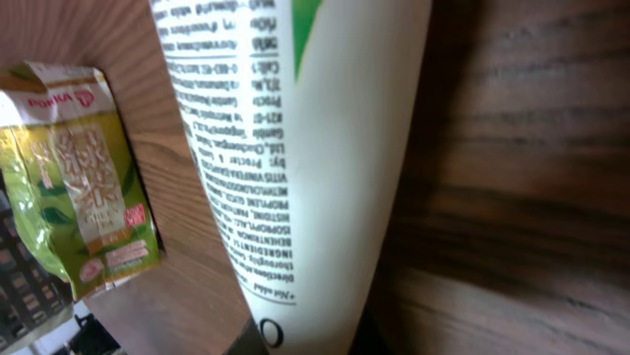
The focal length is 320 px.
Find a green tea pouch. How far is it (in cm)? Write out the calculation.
Location: (84, 222)
Endpoints: (32, 63), (105, 287)
Apparent size = √((105 − 32)² + (287 − 63)²) = 236 px
Real size ≈ 13.9 cm
Distance from the camera = focal length × real size / apparent size = 320 × 13.9 / 236 = 18.8 cm
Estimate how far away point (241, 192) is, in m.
0.06
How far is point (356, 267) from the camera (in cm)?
6.7
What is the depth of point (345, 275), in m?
0.07
